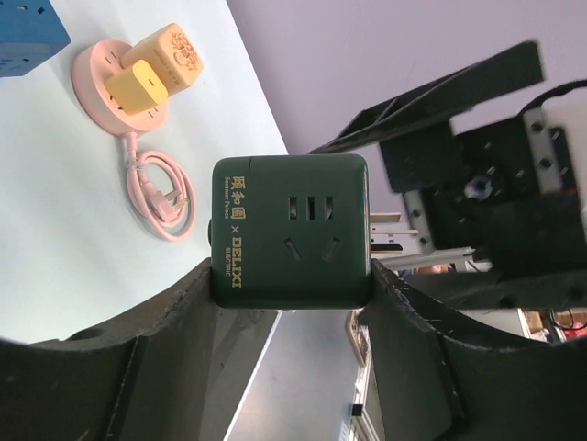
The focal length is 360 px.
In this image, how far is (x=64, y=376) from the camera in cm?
4.9

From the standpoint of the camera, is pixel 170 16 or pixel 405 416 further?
pixel 170 16

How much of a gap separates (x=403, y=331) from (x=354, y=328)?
2.996ft

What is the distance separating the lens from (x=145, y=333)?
7.3 cm

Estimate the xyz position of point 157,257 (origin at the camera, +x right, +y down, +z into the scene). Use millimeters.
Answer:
(-162, 44, 416)

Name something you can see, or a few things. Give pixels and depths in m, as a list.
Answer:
- dark green cube adapter [291, 229]: 0.123 m
- round pink socket [94, 85]: 0.354 m

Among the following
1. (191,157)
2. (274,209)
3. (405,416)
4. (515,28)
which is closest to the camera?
(405,416)

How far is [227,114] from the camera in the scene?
24.46 inches

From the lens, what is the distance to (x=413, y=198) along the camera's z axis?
23.4cm

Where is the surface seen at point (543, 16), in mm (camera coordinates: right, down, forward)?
(435, -356, 627)

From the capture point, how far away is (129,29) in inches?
17.80

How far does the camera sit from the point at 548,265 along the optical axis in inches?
7.67

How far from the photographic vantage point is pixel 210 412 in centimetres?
43.2

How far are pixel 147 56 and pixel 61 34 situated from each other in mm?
111

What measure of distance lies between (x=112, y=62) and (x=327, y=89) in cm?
50.3

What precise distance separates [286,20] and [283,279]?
2.477 ft

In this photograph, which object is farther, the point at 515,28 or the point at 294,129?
the point at 294,129

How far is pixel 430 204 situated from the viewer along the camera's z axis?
0.230 meters
